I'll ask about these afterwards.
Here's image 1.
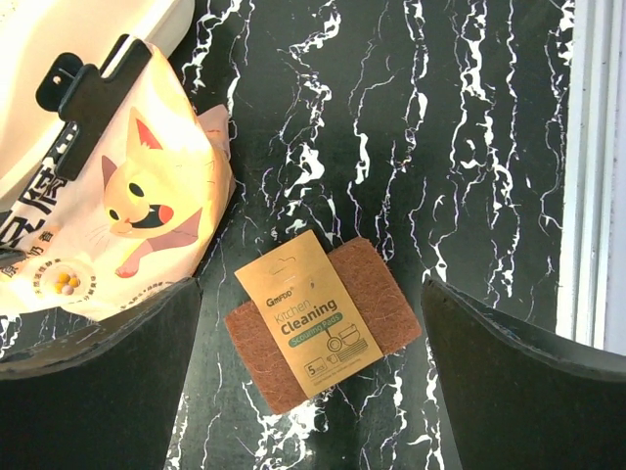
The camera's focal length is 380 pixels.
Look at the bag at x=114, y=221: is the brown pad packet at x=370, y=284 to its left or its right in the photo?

right

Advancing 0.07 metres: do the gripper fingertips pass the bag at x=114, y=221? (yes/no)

no

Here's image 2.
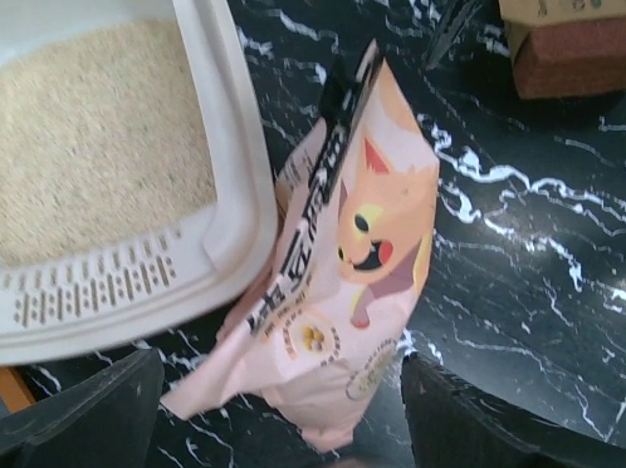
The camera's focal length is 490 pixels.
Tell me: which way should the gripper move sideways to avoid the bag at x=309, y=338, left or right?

left

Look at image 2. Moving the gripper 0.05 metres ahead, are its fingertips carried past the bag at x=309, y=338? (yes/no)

no

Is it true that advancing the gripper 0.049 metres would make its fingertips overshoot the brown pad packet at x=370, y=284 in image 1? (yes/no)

no

